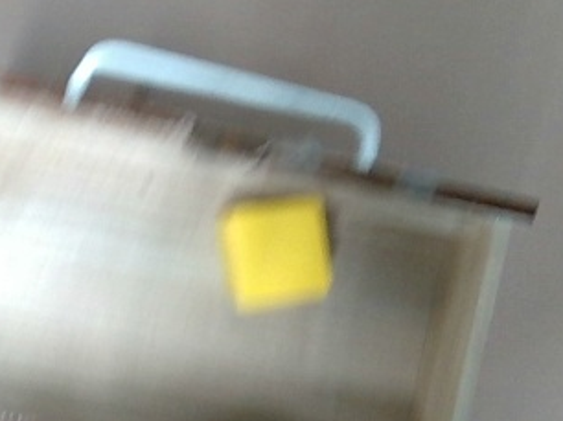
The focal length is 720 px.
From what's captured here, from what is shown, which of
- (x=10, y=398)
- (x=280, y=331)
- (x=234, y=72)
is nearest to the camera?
(x=10, y=398)

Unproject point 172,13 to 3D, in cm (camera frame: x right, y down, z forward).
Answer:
(-7.9, -14.0, 51.4)

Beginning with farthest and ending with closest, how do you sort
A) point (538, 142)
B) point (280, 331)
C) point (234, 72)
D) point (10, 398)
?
point (538, 142) > point (234, 72) > point (280, 331) > point (10, 398)

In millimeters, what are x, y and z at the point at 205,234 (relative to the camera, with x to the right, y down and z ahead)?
(-44, 14, 403)

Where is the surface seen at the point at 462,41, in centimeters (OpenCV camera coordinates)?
(13.4, -12.6, 56.5)

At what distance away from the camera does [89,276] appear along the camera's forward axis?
388 millimetres

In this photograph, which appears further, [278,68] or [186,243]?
[278,68]

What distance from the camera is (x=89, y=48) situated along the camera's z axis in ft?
1.643

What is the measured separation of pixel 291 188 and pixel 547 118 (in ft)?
0.908

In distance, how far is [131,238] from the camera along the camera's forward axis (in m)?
0.393

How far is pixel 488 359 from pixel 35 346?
36.1 cm

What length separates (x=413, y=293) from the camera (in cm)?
43.3

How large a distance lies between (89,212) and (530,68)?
14.43 inches

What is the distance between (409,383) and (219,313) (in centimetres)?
12.2

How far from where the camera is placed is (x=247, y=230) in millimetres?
390

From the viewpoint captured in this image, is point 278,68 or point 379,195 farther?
point 278,68

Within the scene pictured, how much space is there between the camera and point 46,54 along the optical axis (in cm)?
49.4

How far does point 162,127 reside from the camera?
36.3 cm

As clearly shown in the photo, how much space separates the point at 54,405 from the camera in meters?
0.382

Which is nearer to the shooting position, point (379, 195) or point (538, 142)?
point (379, 195)

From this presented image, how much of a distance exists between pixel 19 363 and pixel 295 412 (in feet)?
0.530

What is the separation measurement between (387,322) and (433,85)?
21.3 cm

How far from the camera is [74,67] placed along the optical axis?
0.500 metres
